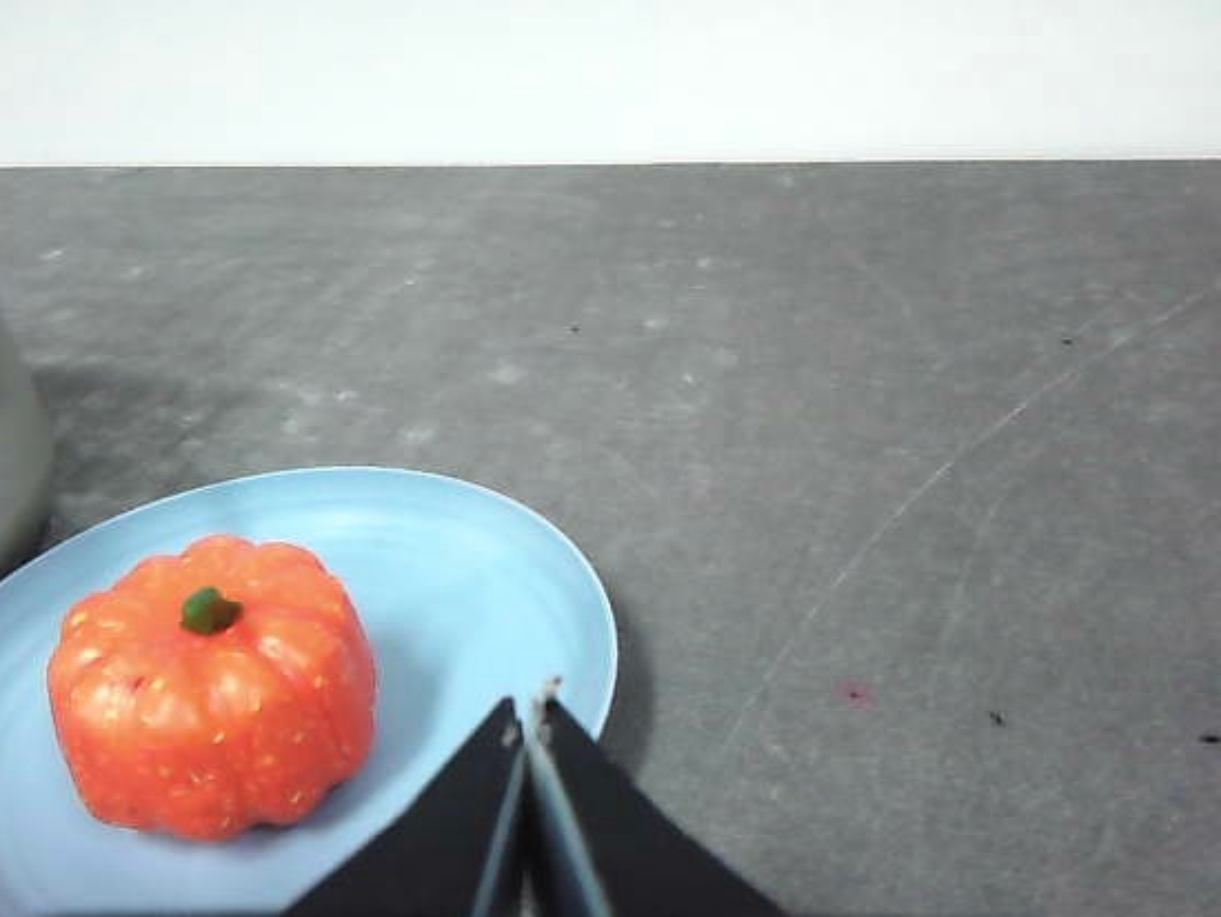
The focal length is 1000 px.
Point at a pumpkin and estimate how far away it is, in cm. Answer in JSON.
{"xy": [212, 682], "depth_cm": 23.2}
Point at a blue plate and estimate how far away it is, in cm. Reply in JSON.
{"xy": [478, 600], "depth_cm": 32.6}
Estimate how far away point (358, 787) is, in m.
0.27
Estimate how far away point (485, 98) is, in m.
0.74
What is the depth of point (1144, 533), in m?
0.34
